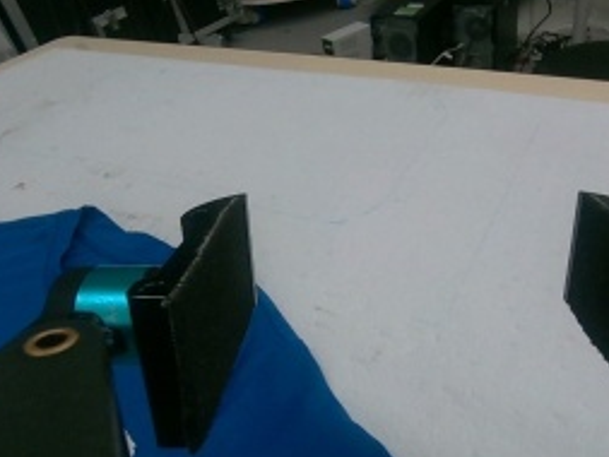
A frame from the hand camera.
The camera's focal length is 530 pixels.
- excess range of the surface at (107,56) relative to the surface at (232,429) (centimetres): 46
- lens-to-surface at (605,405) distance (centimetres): 20
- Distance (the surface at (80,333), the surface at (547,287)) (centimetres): 24
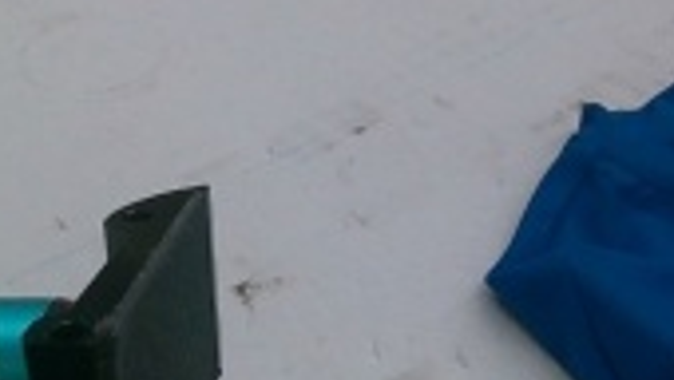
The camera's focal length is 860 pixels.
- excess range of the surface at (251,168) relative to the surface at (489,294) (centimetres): 4
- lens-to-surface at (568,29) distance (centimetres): 33
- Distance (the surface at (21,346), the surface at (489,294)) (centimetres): 16
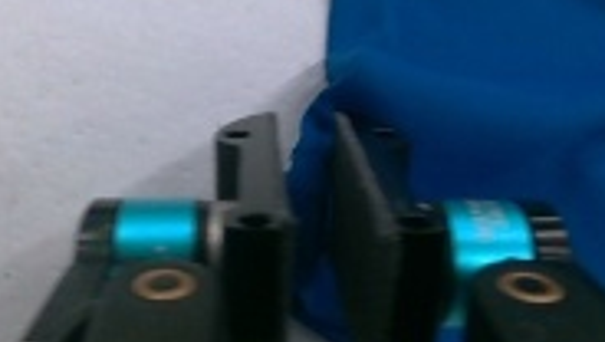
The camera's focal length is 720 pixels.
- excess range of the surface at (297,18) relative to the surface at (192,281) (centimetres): 7
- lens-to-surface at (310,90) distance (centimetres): 13
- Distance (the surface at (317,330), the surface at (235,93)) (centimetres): 5
